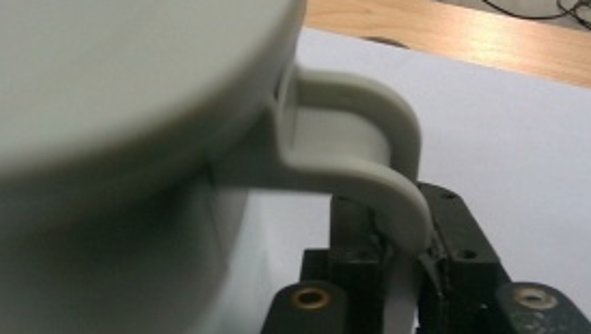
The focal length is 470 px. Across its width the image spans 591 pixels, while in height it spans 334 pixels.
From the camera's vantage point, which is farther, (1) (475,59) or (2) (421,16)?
(2) (421,16)

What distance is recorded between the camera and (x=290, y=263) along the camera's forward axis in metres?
0.161

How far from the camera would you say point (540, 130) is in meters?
0.205

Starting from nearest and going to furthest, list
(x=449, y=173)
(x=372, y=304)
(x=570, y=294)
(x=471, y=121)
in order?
1. (x=372, y=304)
2. (x=570, y=294)
3. (x=449, y=173)
4. (x=471, y=121)

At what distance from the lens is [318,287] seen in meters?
0.073

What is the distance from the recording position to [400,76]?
0.234 meters

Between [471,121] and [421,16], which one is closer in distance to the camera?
[471,121]

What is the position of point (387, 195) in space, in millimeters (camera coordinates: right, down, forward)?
(16, 5, 80)

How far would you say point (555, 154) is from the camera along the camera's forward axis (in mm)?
194

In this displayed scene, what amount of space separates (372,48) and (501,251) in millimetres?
134

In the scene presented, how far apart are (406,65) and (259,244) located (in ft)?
0.425

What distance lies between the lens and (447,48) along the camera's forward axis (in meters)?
0.286

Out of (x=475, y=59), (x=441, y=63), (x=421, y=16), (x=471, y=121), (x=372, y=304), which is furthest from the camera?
(x=421, y=16)

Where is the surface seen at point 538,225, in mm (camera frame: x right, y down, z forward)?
(92, 22, 168)

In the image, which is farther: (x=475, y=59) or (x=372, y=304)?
(x=475, y=59)

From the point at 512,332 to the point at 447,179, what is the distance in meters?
0.130

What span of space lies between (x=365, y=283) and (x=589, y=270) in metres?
0.122

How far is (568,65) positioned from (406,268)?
0.824ft

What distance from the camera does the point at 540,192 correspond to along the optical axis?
7.05 inches

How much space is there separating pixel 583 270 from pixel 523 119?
82 mm

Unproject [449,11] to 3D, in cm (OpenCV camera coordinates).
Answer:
(10.7, -10.7, 31.9)

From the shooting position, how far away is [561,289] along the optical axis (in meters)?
0.149

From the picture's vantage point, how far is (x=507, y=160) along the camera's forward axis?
19.2 centimetres
